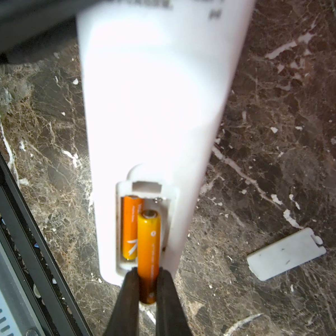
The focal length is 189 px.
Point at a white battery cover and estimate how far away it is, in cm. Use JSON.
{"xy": [285, 253], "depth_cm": 17.0}
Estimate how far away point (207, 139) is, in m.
0.067
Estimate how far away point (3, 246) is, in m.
0.245
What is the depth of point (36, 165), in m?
0.231
